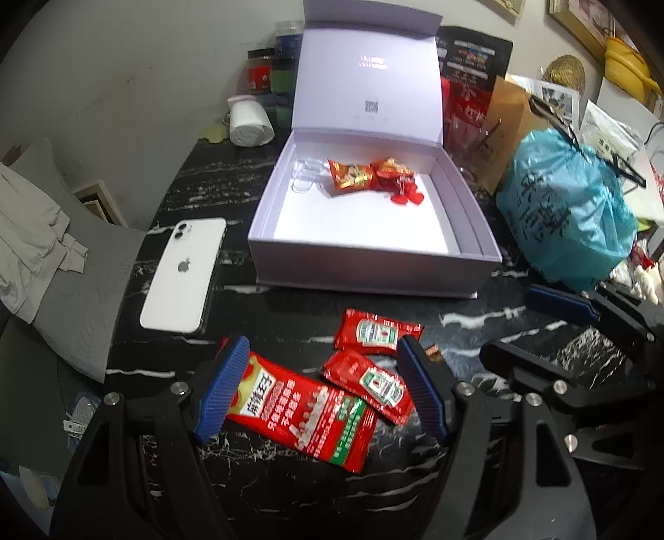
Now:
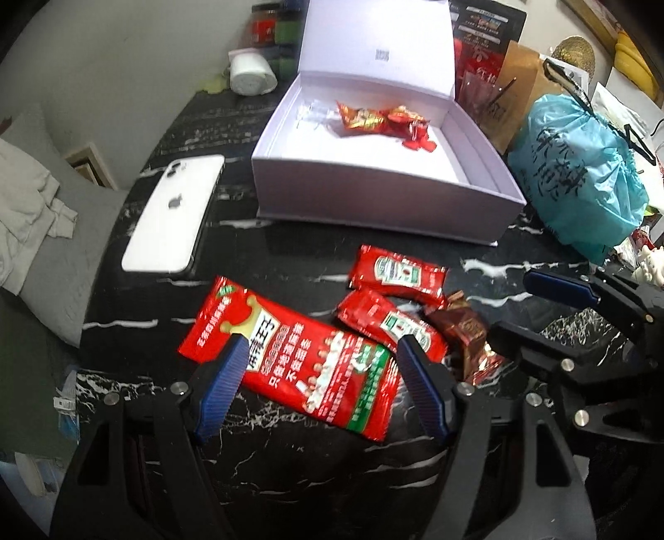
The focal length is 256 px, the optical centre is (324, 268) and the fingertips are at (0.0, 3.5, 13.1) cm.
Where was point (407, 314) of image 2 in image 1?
[384, 369]
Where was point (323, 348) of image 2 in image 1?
[310, 400]
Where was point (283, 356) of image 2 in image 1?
[279, 406]
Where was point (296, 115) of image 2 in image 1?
[291, 173]
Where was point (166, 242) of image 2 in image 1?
[178, 304]
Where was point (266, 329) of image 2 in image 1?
[265, 384]
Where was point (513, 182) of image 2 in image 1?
[492, 239]
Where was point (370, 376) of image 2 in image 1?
[349, 422]
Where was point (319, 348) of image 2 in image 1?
[308, 400]
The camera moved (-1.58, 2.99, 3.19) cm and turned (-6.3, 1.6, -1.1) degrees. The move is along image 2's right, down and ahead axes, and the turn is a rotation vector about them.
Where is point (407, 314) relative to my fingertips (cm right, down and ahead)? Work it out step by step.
Same point in image 1: (384, 369)
Lens distortion: small
Corrected for the turn = (384, 369) rotated by (6.3, -1.6, 1.1) degrees = (373, 338)
Shift in x = 373 - 407 = -34 px
Pixels from centre = 373 - 324 = 49 px
Depth = (focal length × move right - pixels from centre × move ahead) / shift = (256 × (-1.58) - 49 × 3.19) / (-34) = (-404.48 - 156.31) / (-34) = -560.79 / (-34) = 16.5 cm
Right of the camera ≈ 5.6 cm
Down from the camera ≈ 3.1 cm
Offset = (right, down, depth) - fingertips = (5.6, 3.1, 16.5) - (0.0, 3.5, 13.1) = (5.6, -0.4, 3.4) cm
If I closed now, would that point be between the fingertips? no
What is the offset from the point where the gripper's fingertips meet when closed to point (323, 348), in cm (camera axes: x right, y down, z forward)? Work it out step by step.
Same point in image 1: (310, 400)
Lens distortion: too large to triangulate
Estimated depth ≈ 14.7 cm
Right of the camera ≈ -0.1 cm
Down from the camera ≈ 4.8 cm
Offset = (right, down, depth) - fingertips = (-0.1, 4.8, 14.7) - (0.0, 3.5, 13.1) = (-0.1, 1.3, 1.6) cm
If I closed now, would that point be between the fingertips? maybe
